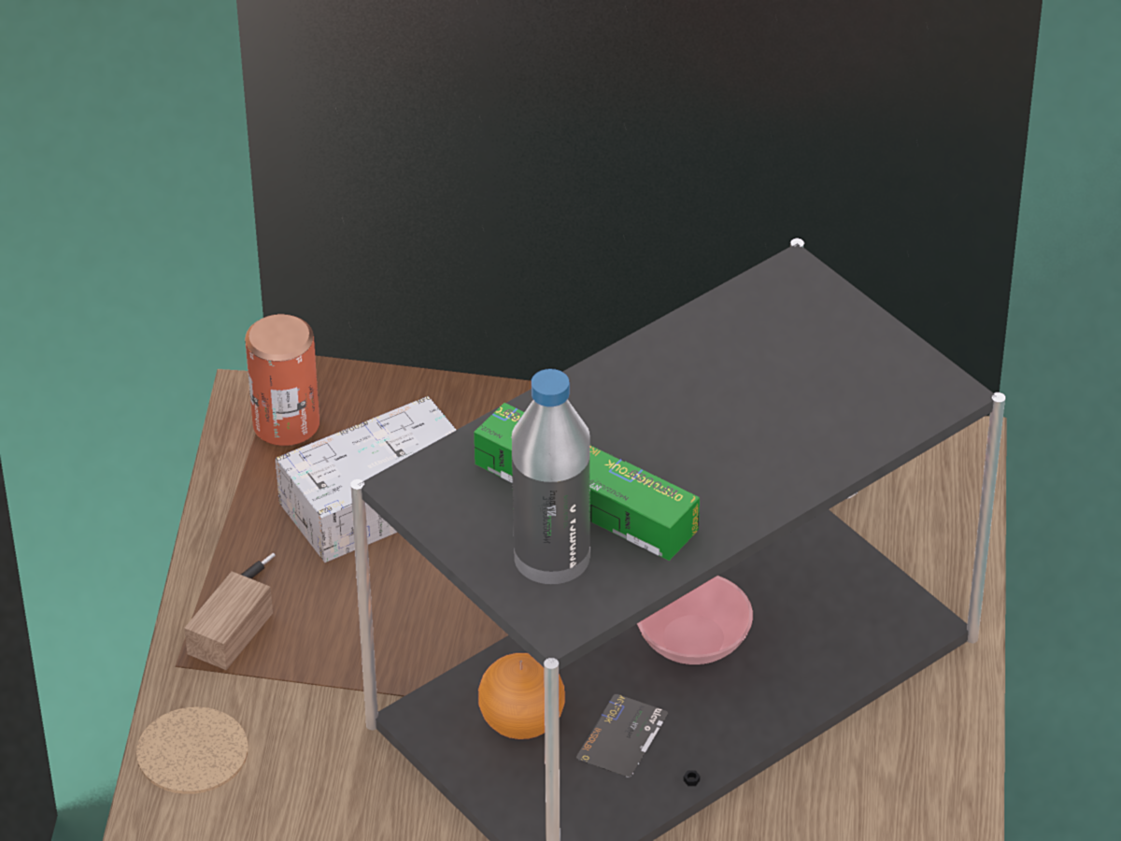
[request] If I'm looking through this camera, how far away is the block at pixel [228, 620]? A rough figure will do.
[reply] 3.3 m
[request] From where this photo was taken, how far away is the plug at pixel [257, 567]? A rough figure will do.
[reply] 3.4 m
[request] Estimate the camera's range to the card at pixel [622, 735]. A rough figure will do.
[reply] 3.2 m
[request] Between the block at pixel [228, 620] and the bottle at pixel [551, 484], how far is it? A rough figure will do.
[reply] 0.5 m
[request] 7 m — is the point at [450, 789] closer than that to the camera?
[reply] Yes
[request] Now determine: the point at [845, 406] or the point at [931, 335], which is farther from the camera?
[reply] The point at [931, 335]
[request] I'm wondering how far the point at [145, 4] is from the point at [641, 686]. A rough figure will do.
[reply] 2.3 m
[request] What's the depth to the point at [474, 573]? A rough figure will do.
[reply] 2.9 m
